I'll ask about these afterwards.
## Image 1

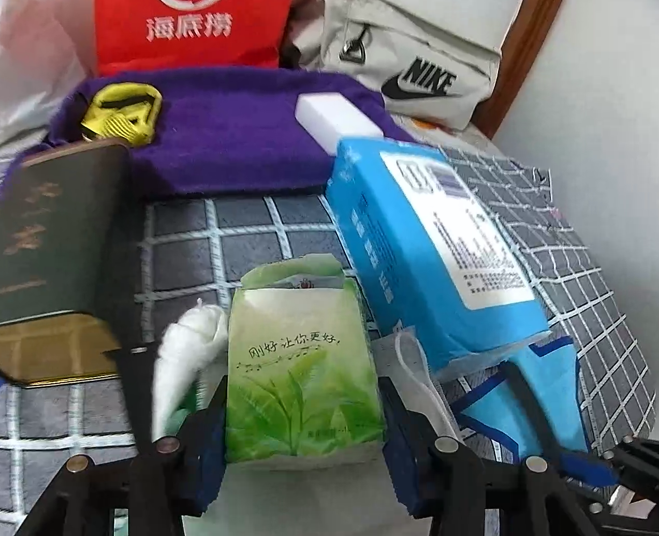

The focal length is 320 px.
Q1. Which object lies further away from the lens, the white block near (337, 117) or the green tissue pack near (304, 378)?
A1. white block

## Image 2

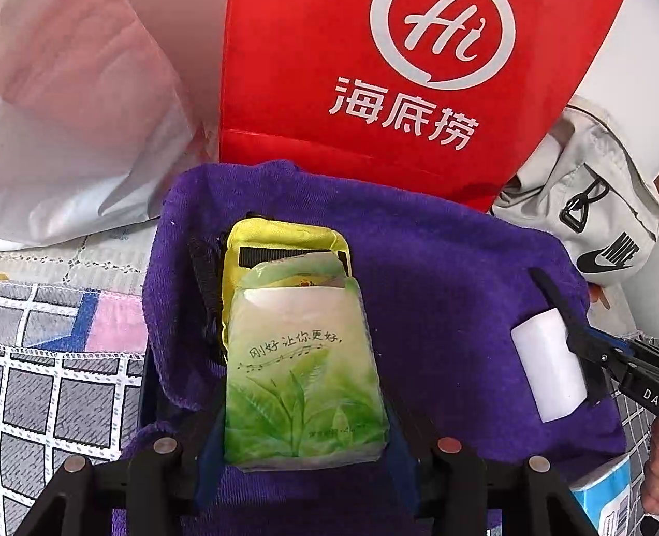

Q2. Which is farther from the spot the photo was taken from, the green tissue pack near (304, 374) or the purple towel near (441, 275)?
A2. purple towel

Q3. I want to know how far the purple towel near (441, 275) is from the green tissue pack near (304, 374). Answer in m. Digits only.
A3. 0.158

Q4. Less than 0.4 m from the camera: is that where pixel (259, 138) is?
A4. Yes.

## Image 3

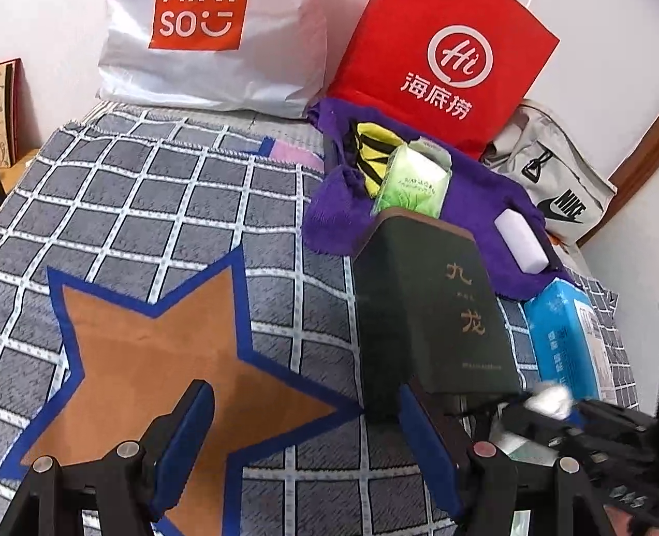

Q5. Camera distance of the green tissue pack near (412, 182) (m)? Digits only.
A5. 0.254

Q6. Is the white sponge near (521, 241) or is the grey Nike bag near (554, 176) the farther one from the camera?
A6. grey Nike bag

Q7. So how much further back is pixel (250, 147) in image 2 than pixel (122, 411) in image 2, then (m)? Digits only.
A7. 0.076

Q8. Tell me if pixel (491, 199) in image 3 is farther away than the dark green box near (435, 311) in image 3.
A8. Yes.

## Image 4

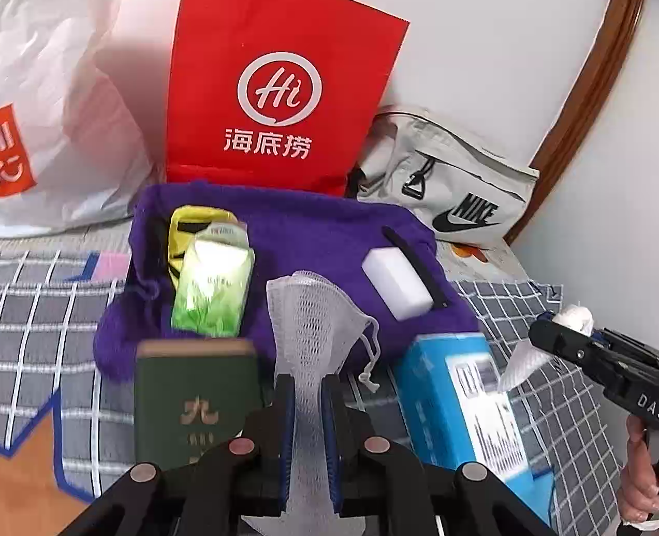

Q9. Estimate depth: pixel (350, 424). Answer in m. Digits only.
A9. 0.085

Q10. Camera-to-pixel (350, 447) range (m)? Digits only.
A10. 0.074

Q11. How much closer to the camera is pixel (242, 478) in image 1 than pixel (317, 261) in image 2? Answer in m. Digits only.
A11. 0.037

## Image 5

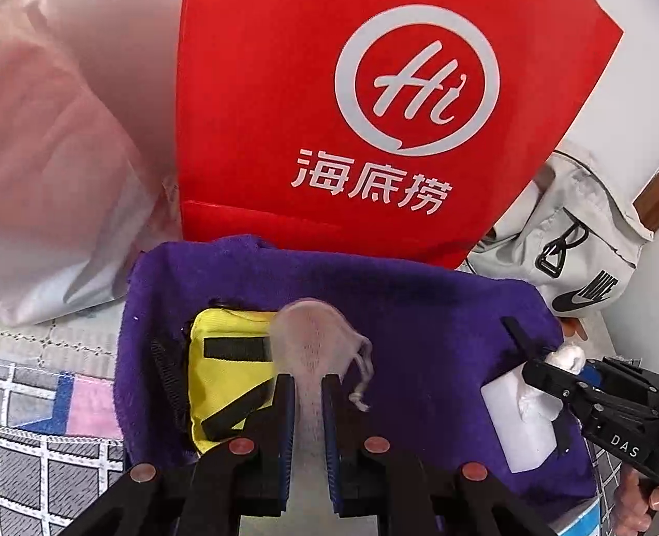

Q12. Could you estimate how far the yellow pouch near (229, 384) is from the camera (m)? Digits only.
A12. 0.149

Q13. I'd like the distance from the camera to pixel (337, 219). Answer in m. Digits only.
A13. 0.200

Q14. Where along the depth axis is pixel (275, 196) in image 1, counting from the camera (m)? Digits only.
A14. 0.228

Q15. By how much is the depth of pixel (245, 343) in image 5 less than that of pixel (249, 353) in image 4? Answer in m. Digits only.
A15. 0.026

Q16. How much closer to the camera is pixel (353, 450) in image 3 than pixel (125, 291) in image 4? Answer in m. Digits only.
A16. 0.052

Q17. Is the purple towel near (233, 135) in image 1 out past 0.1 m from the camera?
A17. Yes.

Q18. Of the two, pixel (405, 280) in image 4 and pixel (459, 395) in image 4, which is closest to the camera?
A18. pixel (459, 395) in image 4

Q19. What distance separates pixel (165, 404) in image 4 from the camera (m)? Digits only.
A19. 0.145

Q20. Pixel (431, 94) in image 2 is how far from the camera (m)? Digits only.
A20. 0.164

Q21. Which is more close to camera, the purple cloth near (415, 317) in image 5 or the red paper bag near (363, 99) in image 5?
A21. red paper bag

